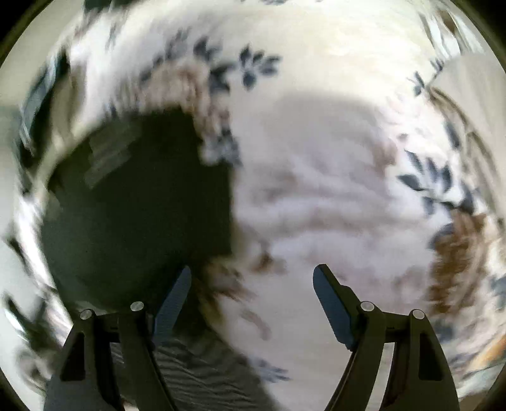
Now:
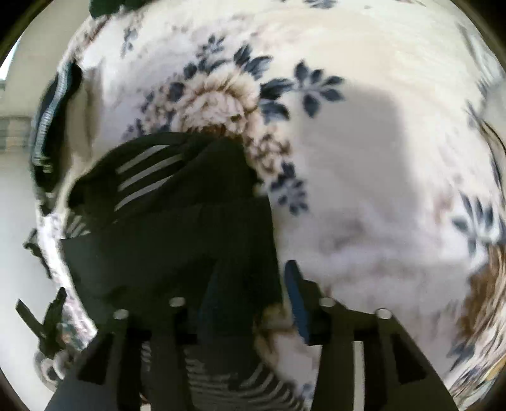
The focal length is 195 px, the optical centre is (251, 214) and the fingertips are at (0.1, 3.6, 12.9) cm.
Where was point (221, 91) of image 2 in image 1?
[179, 75]
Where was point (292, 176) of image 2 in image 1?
[229, 138]
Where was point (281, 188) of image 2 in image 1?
[220, 148]
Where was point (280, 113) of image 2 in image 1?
[223, 89]
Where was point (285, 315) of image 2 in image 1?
[228, 272]
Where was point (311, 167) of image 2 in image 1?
[247, 129]
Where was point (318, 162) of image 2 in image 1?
[253, 125]
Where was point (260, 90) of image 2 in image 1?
[209, 72]
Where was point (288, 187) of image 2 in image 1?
[226, 147]
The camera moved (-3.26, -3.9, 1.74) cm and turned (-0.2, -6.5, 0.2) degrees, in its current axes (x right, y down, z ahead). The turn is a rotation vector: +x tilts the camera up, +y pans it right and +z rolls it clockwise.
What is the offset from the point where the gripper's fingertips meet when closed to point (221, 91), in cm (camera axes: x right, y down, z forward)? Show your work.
Same point in image 1: (179, 75)
Lens distortion: too large to triangulate
Depth by eye ≈ 15.5 cm
Right of the camera ≈ -2.8 cm
Down from the camera ≈ -11.5 cm
Offset = (right, down, depth) - fingertips = (-2.8, -11.5, 15.5) - (0.1, 3.6, 12.9) = (-2.9, -15.1, 2.6) cm
Is that point where the fingertips would close? no
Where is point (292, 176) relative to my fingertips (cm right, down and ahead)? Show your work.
Same point in image 1: (229, 138)
Lens distortion: small
Corrected for the turn = (229, 138) rotated by (0.2, 6.5, -0.2) degrees = (251, 138)
Disparity in x = 251 - 292 = -41 px
Pixels from centre = 251 - 251 = 0 px
Depth = (focal length × move right - pixels from centre × move ahead) / disparity = (195 × (-3.26) - 0 × 1.74) / (-41) = (-635.7 - 0) / (-41) = -635.7 / (-41) = 15.5 cm
Right of the camera = (x - centre x) × depth / focal length = (292 - 251) × 15.5 / 195 = 3.3 cm
Down from the camera = (y - centre y) × depth / focal length = (176 - 214) × 15.5 / 195 = -3.0 cm
Offset = (right, down, depth) - fingertips = (3.3, -3.0, 15.5) - (0.1, 3.6, 12.9) = (3.2, -6.6, 2.6) cm
Is that point where the fingertips would close? no
